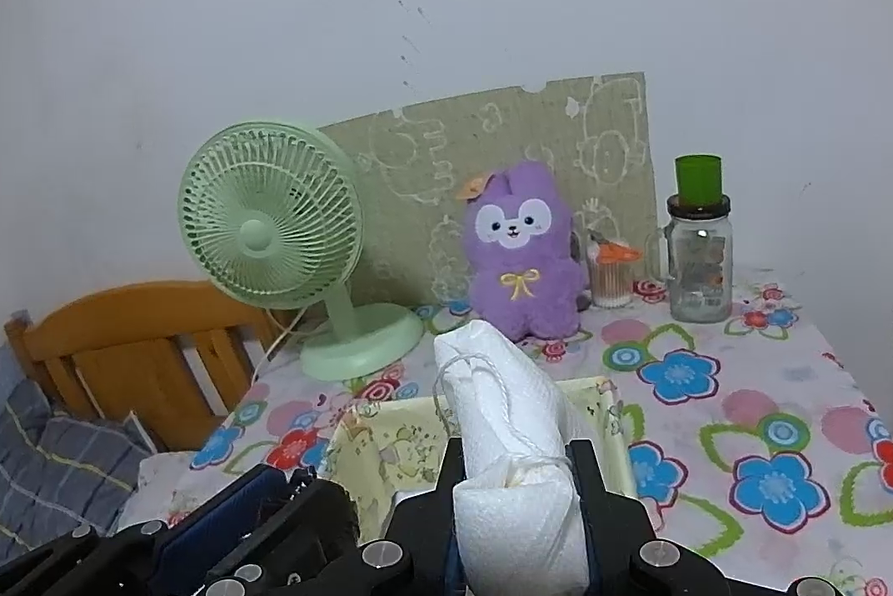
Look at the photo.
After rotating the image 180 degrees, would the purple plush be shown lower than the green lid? No
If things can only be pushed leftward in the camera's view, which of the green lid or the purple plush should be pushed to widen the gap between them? The purple plush
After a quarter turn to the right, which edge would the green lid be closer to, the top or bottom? Bottom
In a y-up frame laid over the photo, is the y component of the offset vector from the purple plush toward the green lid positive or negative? Positive
